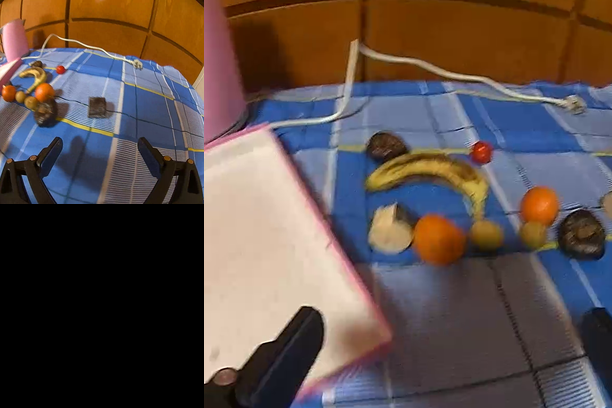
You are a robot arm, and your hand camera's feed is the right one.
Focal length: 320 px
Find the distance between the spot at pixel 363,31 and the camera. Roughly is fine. The camera's distance to the spot at pixel 363,31 comes out to 48 cm.
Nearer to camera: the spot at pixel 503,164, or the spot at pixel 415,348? Between the spot at pixel 503,164 and the spot at pixel 415,348, the lens is nearest to the spot at pixel 415,348.
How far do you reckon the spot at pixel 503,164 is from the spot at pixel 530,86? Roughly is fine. The distance separating the spot at pixel 503,164 and the spot at pixel 530,86 is roughly 29 cm.
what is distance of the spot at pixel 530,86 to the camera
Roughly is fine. The spot at pixel 530,86 lies at roughly 56 cm from the camera.
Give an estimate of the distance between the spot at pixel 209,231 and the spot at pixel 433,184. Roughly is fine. The actual distance between the spot at pixel 209,231 and the spot at pixel 433,184 is close to 23 cm.
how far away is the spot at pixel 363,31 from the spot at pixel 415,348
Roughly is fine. As the crow flies, the spot at pixel 415,348 to the spot at pixel 363,31 is 49 cm.
